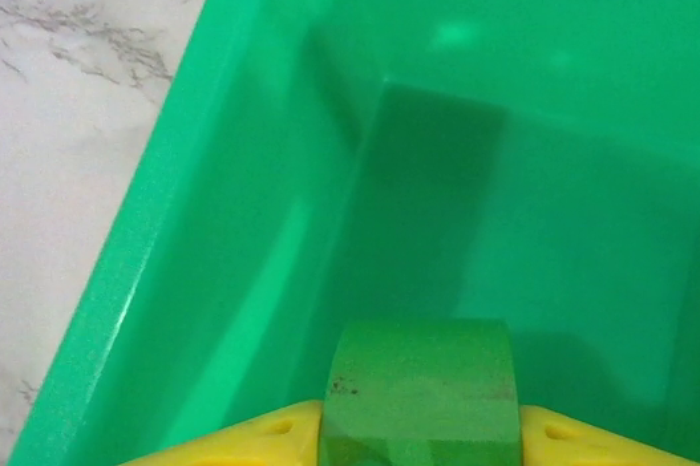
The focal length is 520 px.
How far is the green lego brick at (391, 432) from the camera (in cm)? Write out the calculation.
Actual size ≈ 3.1 cm
Endpoints: (320, 432), (520, 432)
Apparent size = 520 - 320 = 200 px
Depth = focal length × actual size / apparent size = 520 × 3.1 / 200 = 8.1 cm
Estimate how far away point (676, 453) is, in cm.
12.9
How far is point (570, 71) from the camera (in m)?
0.13
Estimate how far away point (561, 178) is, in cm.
15.1
